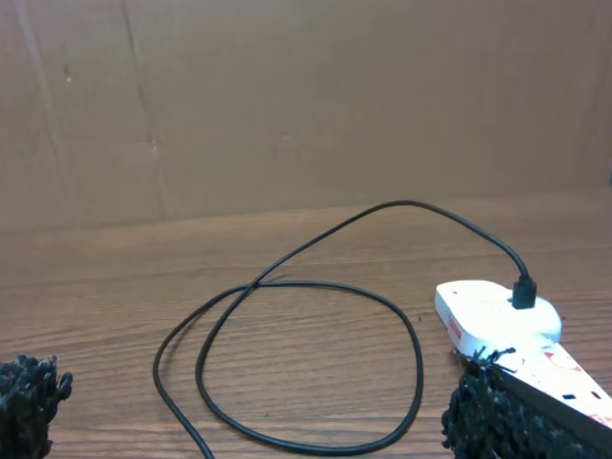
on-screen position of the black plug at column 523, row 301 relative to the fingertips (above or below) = above
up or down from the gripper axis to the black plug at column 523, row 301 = down
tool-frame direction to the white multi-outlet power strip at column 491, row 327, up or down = down
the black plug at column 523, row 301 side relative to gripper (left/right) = right
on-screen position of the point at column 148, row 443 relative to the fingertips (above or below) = below
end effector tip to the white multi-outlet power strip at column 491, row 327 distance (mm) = 255
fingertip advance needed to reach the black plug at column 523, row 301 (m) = 0.174
